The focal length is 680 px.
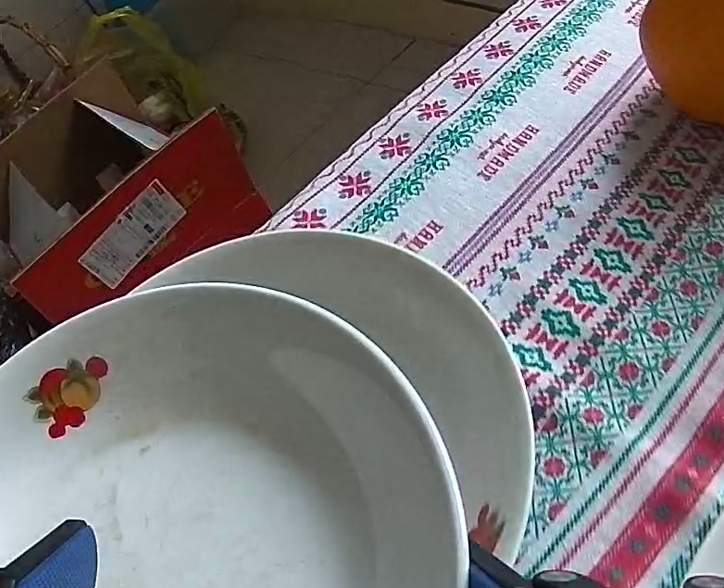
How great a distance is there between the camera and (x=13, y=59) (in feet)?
4.49

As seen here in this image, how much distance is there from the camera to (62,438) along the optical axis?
17.9cm

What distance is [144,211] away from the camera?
0.75m

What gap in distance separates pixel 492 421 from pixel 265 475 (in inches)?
2.70

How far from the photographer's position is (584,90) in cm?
30.8

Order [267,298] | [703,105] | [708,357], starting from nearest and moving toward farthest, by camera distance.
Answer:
1. [267,298]
2. [708,357]
3. [703,105]

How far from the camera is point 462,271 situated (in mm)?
263

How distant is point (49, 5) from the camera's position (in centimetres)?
144.7

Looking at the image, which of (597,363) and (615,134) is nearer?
(597,363)

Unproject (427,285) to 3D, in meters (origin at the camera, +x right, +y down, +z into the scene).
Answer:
(0.021, -0.003, 0.220)

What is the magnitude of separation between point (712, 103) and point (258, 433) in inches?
9.16

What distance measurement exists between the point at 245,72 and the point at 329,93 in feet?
0.83

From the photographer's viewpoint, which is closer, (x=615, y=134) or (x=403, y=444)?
(x=403, y=444)

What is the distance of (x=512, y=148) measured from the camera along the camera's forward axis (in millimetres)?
295

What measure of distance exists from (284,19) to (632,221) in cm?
148.1

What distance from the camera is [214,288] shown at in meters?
0.17

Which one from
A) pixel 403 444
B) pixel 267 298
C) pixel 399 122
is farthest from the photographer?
pixel 399 122

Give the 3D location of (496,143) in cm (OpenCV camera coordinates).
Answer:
(6.1, -6.7, 29.9)

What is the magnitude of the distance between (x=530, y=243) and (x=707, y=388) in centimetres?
8.9

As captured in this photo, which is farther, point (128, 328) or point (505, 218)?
point (505, 218)

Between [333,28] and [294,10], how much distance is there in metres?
0.14

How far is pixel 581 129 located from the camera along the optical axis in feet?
0.96

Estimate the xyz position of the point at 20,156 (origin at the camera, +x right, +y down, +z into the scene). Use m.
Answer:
(-0.486, -0.212, 0.904)
